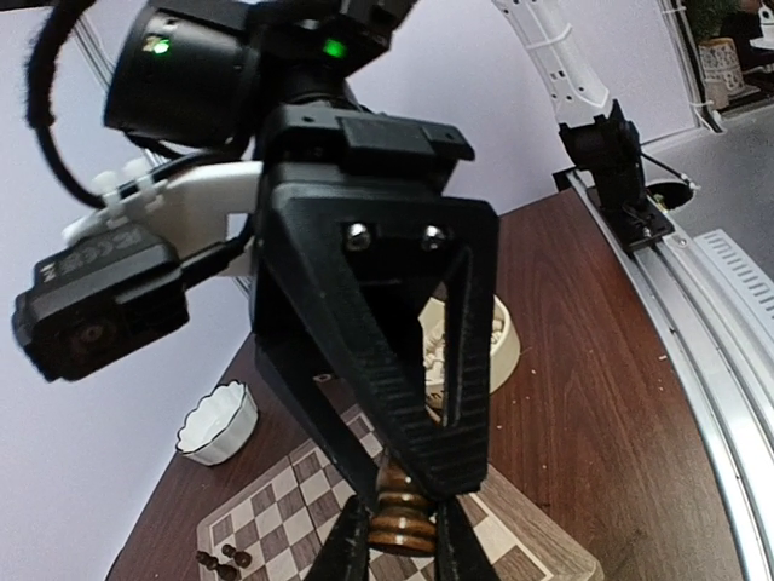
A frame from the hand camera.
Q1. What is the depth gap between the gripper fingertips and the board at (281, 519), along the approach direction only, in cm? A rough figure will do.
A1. Roughly 15cm.

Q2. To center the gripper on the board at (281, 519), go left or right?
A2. The board at (281, 519)? left.

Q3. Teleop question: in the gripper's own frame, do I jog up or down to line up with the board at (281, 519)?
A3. It's down.

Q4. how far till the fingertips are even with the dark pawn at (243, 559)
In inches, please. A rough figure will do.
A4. Around 4in to go.

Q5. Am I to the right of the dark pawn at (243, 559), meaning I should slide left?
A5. Yes

